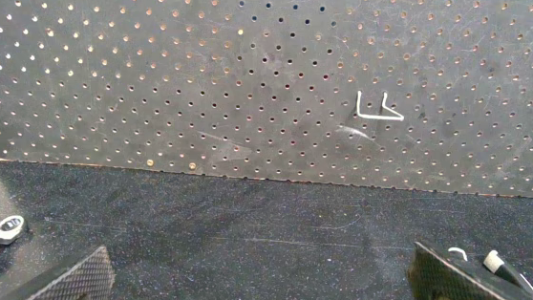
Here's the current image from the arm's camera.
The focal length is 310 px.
Ignoring the half of the frame that the hook at (397, 117) is in, which half remains to look at, right or left? -> left
Sweeping your eyes across this photo in one direction, from which side, right or left, should you start so that the wrench at (11, 225) is seen before the hook at (397, 117)? -> left
If this image were projected onto a see-through screen, is the wrench at (11, 225) on the left or right for viewers on the projector's side? -> left
Moving sideways at a steady speed, the pegboard at (185, 75) would exit the picture quickest by heading which way, right or left? -> left
